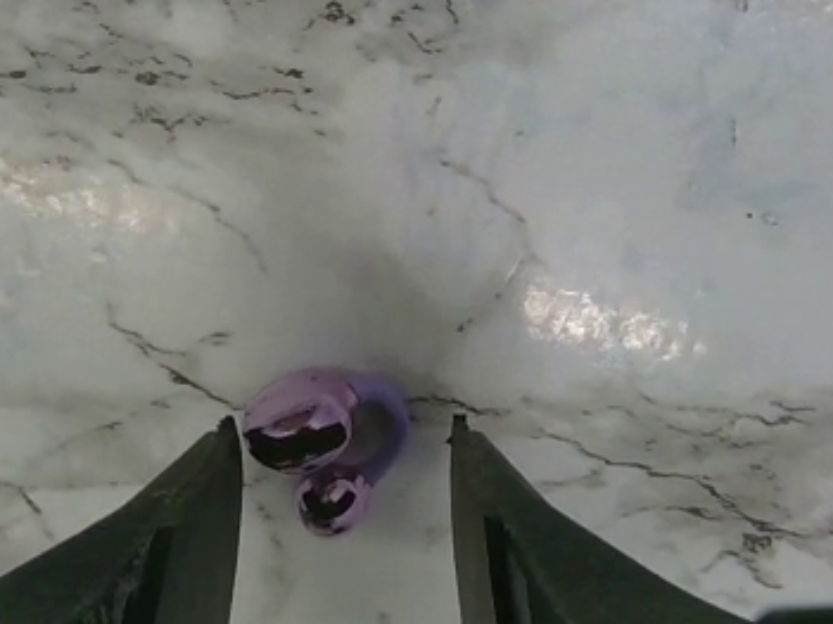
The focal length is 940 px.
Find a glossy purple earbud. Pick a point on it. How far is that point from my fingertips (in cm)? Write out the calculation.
Where the fingertips would meet: pixel (343, 455), depth ~ 14.9 cm
Glossy purple earbud: pixel (323, 423), depth ~ 14.9 cm
Forward = object depth - fingertip depth = 14.9 - 14.9 = 0.0 cm
Right of the fingertips ~ -0.3 cm
Down from the fingertips ~ -0.5 cm
Straight-line distance = sqrt(forward**2 + right**2 + down**2) = sqrt(0.0**2 + (-0.3)**2 + (-0.5)**2) = 0.6 cm
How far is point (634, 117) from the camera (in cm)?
14.1
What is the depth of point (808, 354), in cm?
15.6
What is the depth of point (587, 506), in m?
0.17
